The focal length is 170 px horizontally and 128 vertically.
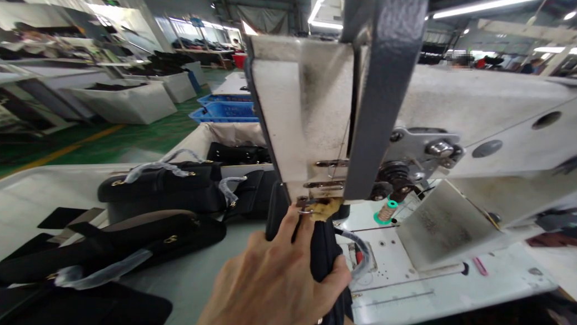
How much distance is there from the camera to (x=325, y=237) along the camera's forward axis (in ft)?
0.70

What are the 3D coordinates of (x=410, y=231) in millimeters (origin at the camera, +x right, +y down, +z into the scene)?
(332, 260, 409)

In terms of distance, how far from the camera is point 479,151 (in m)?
0.09

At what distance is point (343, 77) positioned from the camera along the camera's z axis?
0.256 ft

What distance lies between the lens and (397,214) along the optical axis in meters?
0.53

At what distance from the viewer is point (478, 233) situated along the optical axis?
20.0cm

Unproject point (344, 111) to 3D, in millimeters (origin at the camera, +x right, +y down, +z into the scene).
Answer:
(28, -35, 86)

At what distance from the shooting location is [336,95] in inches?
3.24

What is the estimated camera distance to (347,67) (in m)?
0.08

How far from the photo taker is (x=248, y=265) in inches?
6.57

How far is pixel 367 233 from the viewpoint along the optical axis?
51.4 cm
